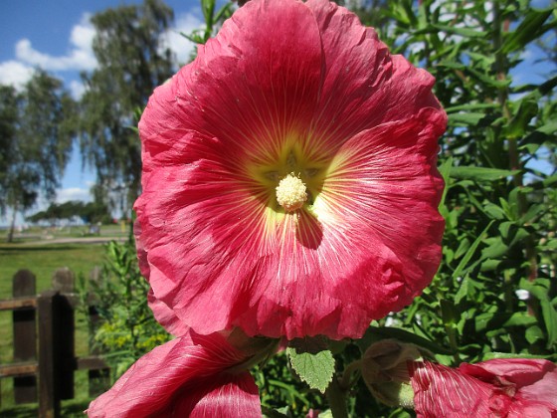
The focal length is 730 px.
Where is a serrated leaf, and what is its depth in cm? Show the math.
Pixel: (480, 173)
Edges: (451, 172), (517, 173)
Size in the image = √((517 − 451)² + (173 − 172)²) = 66 px
Physical size ≈ 4.2 cm
Depth = focal length × physical size / size in the image = 730 × 4.2 / 66 = 46.5 cm
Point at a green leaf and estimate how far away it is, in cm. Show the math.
Pixel: (400, 336)
Edges: (364, 334), (453, 352)
Size in the image = √((453 − 364)² + (352 − 334)²) = 91 px
Physical size ≈ 4.8 cm
Depth = focal length × physical size / size in the image = 730 × 4.8 / 91 = 38.5 cm
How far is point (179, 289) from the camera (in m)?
0.344
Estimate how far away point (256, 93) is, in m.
0.352
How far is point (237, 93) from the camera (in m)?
0.350
